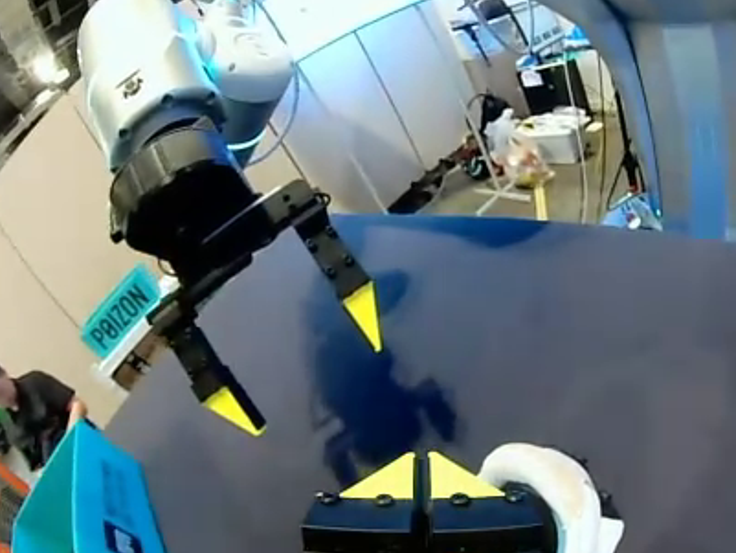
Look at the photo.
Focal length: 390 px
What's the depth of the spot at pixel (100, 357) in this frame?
136.9 cm
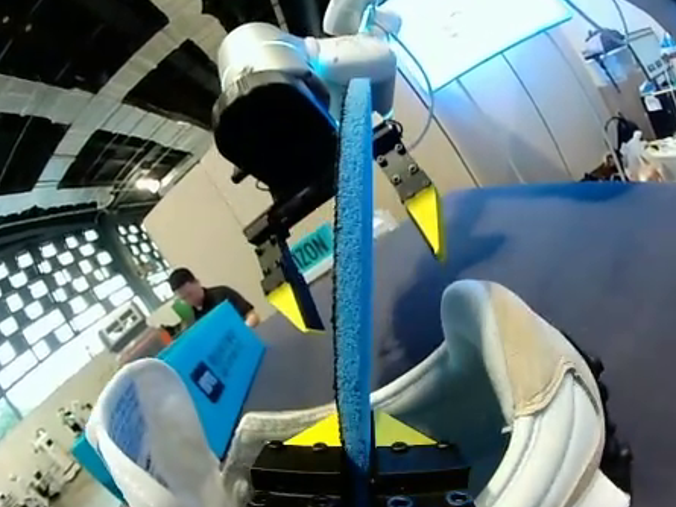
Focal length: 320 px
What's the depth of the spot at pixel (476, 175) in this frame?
206.7 cm
